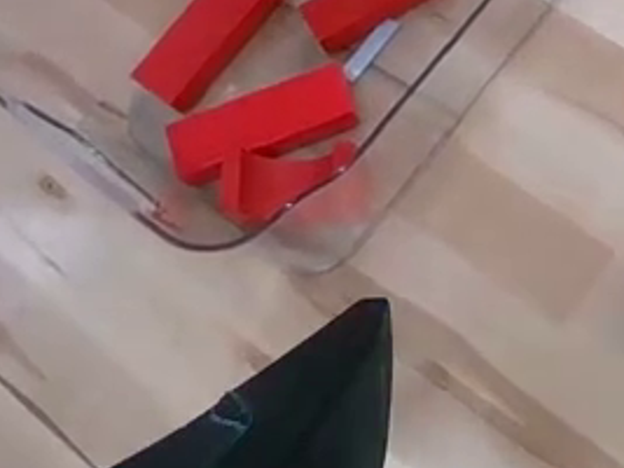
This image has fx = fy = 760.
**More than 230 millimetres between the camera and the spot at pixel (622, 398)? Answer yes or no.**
yes

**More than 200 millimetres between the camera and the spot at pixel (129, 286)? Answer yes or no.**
yes

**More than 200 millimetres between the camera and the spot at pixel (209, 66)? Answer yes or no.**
yes

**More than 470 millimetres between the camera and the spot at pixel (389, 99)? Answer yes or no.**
no

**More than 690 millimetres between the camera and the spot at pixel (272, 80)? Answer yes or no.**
no

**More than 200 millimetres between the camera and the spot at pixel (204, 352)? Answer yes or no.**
yes

